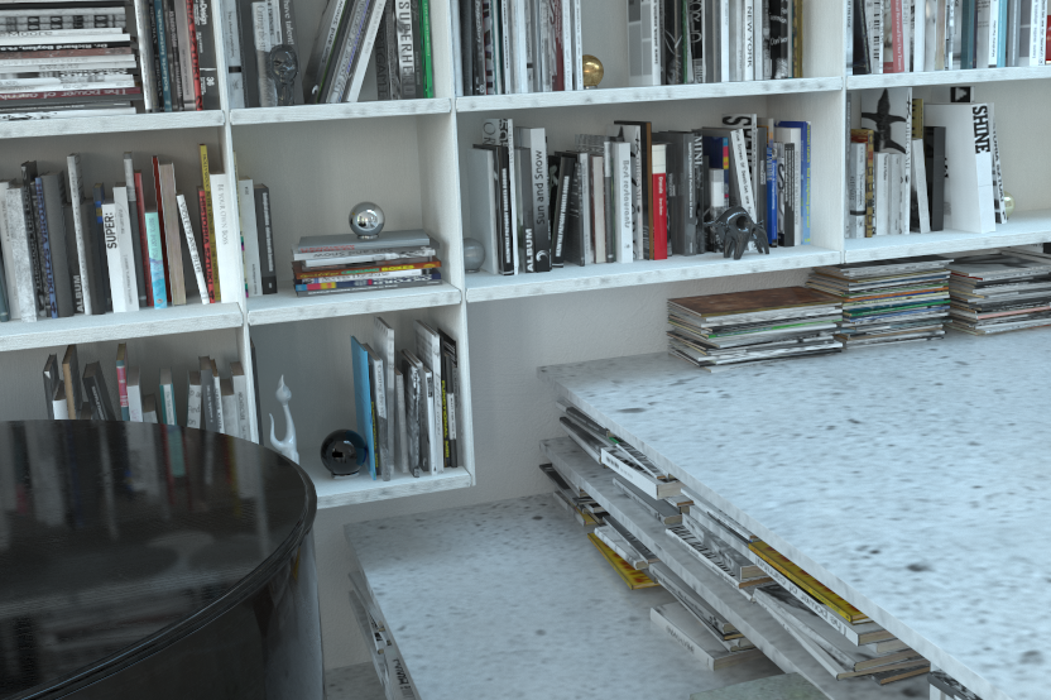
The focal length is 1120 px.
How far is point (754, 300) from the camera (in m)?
2.587
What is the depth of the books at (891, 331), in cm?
268.8
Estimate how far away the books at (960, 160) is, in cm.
262.1
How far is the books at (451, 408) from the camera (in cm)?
231.6
